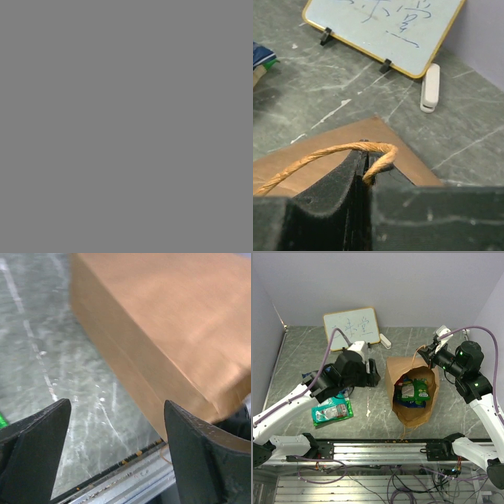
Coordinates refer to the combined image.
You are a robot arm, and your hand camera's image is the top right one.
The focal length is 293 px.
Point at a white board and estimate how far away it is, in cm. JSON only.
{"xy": [384, 6], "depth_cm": 61.5}
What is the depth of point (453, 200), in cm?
4.4
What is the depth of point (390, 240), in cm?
4.1
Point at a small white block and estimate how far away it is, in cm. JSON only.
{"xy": [431, 88], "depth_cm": 57.2}
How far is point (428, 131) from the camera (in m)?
0.563
